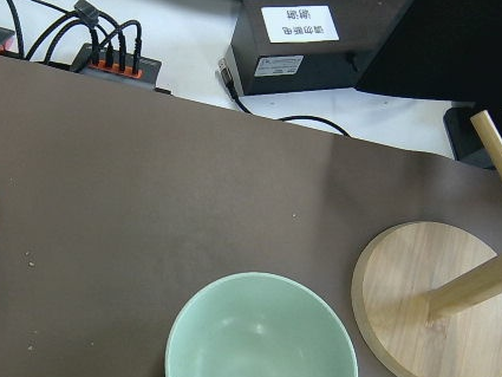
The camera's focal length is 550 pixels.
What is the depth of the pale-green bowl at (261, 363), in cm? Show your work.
Real size ~ 13.3 cm
Edges: (165, 371), (357, 371)
Apparent size = 357 - 165 = 192 px
Distance = focal length * real size / apparent size = 550 * 13.3 / 192 = 38.1 cm
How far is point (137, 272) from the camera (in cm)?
44.5
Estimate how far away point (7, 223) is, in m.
0.447
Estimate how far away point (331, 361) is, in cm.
39.4
